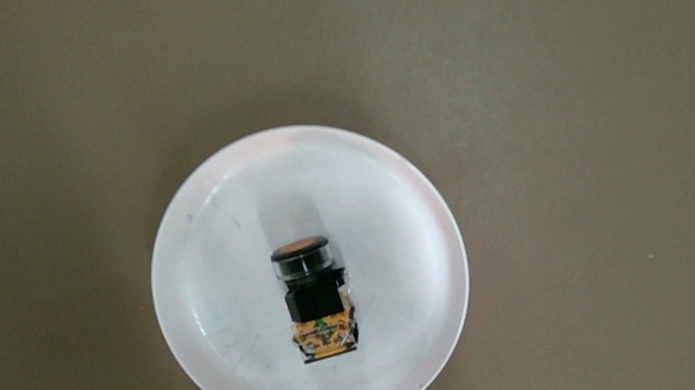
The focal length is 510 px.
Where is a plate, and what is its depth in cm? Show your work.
Location: (283, 184)
Opposite edges: (153, 279), (468, 279)
Span in pixels = 468 − 153 = 315 px
Physical span ≈ 18.6 cm
Distance = focal length × physical span ÷ span in pixels = 510 × 18.6 ÷ 315 = 30.1 cm
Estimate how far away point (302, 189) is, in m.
0.30
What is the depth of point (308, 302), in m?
0.28
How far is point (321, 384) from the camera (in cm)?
32.2
